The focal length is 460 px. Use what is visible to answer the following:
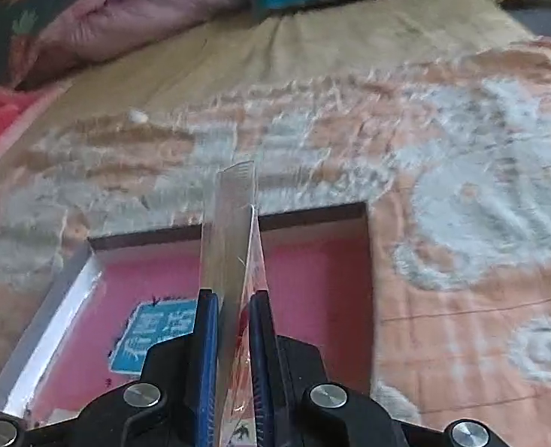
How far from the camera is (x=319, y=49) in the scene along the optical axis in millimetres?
849

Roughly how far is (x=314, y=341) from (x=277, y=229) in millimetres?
125

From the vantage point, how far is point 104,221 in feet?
1.806

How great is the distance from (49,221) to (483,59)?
2.189ft

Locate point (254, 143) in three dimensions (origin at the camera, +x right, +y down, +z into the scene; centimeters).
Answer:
(-2.8, -10.8, 61.6)

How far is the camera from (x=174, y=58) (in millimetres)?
1098

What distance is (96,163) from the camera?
679mm

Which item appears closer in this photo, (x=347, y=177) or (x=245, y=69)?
(x=347, y=177)

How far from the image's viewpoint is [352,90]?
65.8cm

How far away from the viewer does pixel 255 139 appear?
0.624 metres

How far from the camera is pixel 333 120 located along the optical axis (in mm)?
613

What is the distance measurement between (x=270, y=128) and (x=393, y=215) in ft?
0.887

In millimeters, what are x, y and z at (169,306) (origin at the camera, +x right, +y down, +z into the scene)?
(-96, 77, 412)

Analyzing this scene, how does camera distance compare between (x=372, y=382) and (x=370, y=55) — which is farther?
(x=370, y=55)

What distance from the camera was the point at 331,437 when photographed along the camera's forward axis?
7.4 centimetres

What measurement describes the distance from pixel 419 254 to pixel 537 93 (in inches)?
12.75

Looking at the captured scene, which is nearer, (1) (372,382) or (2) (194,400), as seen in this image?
(2) (194,400)
